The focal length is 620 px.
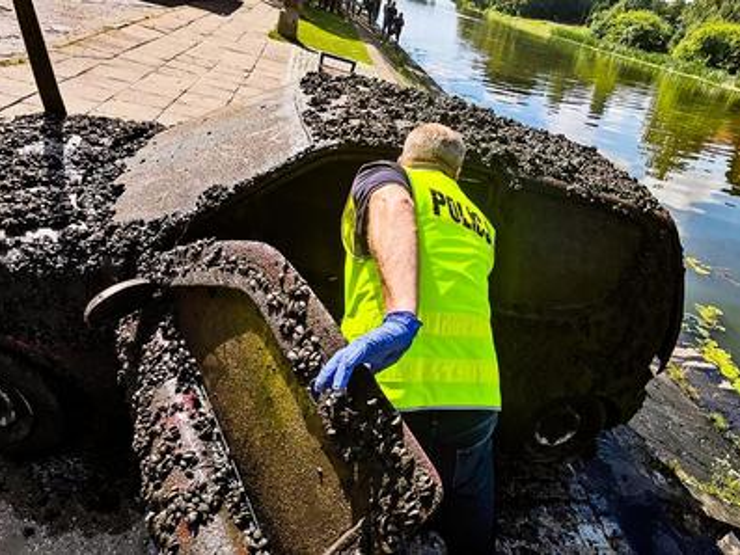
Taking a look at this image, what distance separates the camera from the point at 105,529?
8.27 feet

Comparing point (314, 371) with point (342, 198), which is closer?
point (314, 371)

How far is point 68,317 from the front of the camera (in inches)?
97.1

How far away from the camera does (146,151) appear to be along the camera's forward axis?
3.28m

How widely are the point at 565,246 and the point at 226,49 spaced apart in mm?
11211

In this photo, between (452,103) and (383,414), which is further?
(452,103)

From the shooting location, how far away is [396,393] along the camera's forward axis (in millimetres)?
1927

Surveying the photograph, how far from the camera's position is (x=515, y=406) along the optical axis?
3218 mm

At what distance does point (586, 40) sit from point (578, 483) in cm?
8153

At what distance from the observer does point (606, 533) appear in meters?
3.21

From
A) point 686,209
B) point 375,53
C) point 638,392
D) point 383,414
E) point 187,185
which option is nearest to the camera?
point 383,414

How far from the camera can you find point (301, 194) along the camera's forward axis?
287 centimetres

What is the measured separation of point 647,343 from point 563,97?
22.2 metres

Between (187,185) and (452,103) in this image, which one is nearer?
(187,185)

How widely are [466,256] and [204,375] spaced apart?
35.9 inches

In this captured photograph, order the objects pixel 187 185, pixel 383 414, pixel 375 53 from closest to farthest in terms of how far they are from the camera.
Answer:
pixel 383 414
pixel 187 185
pixel 375 53

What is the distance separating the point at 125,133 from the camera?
3607mm

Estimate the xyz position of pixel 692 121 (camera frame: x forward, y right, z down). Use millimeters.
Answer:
(23168, 12338, -5952)

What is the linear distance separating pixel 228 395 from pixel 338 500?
0.53 metres

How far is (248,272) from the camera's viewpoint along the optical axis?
5.86ft

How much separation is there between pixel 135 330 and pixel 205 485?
2.26 ft

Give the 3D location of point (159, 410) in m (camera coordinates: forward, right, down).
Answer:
(1.97, -0.65, 0.41)

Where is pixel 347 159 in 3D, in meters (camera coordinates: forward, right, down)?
(2.68, -0.09, -0.51)
